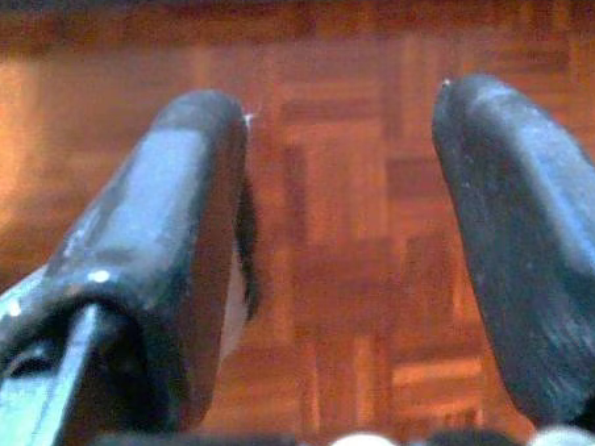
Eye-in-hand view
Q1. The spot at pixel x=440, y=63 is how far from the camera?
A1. About 25.6 in.

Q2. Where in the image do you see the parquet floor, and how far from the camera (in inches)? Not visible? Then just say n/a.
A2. x=350, y=267, 27.8 in

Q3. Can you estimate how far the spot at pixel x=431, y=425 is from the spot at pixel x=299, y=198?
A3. Close to 15.0 in.

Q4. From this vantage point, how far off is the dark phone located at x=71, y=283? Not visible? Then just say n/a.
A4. n/a

